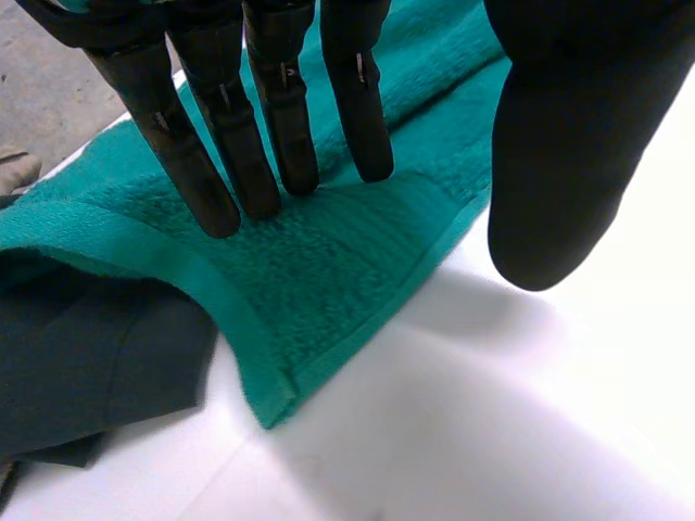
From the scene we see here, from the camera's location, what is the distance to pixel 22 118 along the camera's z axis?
0.496 meters

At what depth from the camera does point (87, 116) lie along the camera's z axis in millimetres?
536

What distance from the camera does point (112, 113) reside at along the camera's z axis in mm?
552

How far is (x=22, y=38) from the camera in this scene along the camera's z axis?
474 mm

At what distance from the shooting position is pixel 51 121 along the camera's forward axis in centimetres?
51.5

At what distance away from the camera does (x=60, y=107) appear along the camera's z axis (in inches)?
20.30
